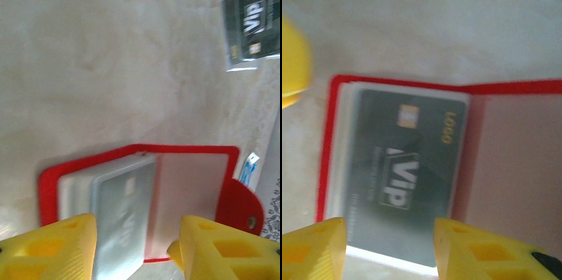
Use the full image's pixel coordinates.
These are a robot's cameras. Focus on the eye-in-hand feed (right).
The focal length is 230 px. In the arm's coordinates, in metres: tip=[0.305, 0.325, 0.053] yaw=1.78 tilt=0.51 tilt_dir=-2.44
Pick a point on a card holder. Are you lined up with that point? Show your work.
Card holder: at (326, 146)
Spot straight below the gripper: (407, 204)
Error right in the picture ≈ -0.050 m
Error up in the picture ≈ 0.033 m
Picture right, in the arm's axes = (cos(yaw), sin(yaw)) = (cos(1.78), sin(1.78)) = (-0.208, 0.978)
Picture up, in the arm's axes = (-sin(yaw), cos(yaw)) = (-0.978, -0.208)
Move = error right × picture right + error up × picture up = -0.050 × (-0.208, 0.978) + 0.033 × (-0.978, -0.208) = (-0.022, -0.056) m
New position = tip + move = (0.305, 0.325) + (-0.022, -0.056) = (0.283, 0.269) m
Length of the move = √((-0.022)² + (-0.056)²) = 0.060 m
Lined up (within 0.02 m)? 0.060 ≥ 0.02, so no
